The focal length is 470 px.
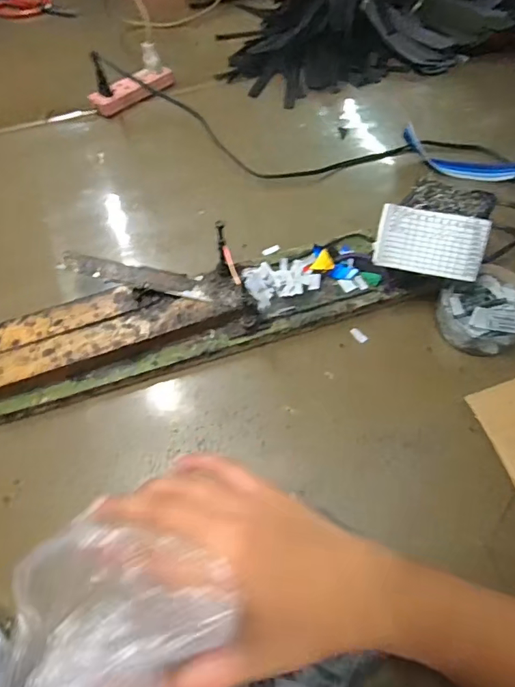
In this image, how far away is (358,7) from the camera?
2.495 feet

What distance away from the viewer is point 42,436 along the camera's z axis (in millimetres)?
481

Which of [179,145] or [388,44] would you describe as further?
[388,44]

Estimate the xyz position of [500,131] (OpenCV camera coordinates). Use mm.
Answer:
(375, -327, 699)

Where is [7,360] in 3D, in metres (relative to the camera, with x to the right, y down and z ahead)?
(-0.248, 0.016, 0.480)

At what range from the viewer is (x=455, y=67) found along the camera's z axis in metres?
0.778

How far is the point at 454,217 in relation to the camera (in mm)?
453

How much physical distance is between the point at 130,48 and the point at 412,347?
795 mm

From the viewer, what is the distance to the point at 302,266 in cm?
54.9

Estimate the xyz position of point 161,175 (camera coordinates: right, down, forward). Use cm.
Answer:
(-13.5, -24.0, 67.1)

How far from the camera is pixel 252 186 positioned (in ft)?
2.121

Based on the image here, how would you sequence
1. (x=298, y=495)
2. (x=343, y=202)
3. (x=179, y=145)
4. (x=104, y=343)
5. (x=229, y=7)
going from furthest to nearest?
(x=229, y=7)
(x=179, y=145)
(x=343, y=202)
(x=104, y=343)
(x=298, y=495)

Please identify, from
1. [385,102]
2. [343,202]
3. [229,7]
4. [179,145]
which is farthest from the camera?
[229,7]

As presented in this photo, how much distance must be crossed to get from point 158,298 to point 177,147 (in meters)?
0.294

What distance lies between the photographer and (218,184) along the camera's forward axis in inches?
25.69

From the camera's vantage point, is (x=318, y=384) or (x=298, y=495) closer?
(x=298, y=495)

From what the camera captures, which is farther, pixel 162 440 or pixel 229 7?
pixel 229 7

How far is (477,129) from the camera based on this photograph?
713 mm

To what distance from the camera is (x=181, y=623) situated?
20.0cm

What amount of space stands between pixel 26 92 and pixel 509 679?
1.141 m

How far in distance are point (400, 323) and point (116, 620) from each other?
16.18 inches

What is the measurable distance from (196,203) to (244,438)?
1.116 ft

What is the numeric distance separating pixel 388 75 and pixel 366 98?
0.246 feet
